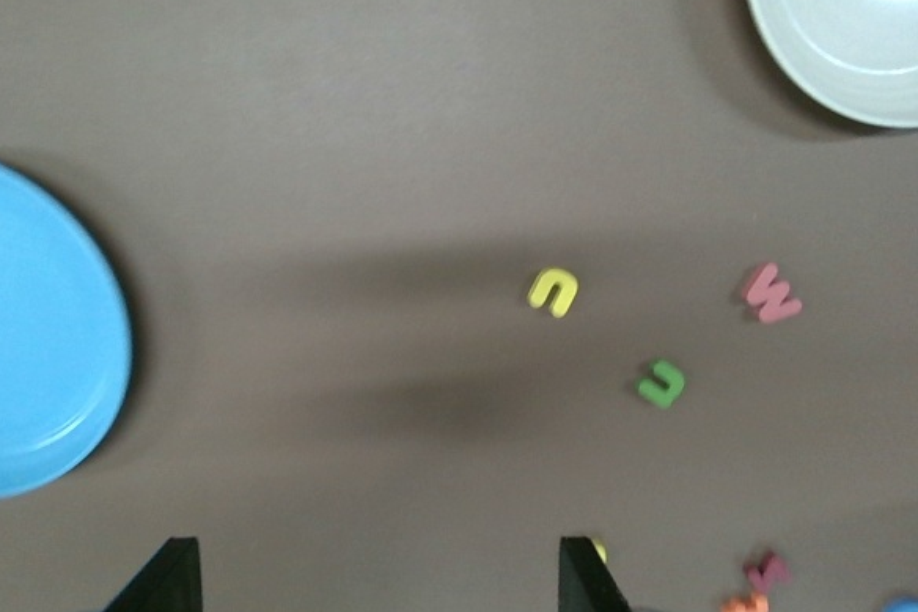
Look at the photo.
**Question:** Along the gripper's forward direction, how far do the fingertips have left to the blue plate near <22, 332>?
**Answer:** Looks like 18.4 centimeters.

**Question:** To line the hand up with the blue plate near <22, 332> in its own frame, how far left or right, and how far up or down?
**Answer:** Go 21.6 centimeters to the left and 3.9 centimeters up.

